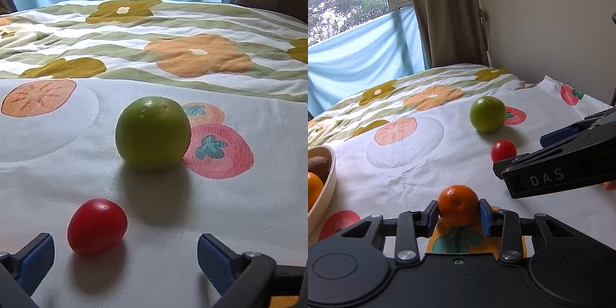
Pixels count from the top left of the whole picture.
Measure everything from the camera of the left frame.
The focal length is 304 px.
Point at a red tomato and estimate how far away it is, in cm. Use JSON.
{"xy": [97, 228], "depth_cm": 16.2}
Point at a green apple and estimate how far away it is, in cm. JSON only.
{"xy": [153, 134], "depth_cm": 19.2}
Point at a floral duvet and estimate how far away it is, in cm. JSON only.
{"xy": [159, 38], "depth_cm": 83.7}
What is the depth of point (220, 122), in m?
0.248
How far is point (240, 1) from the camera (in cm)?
115.7
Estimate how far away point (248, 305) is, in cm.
6.4
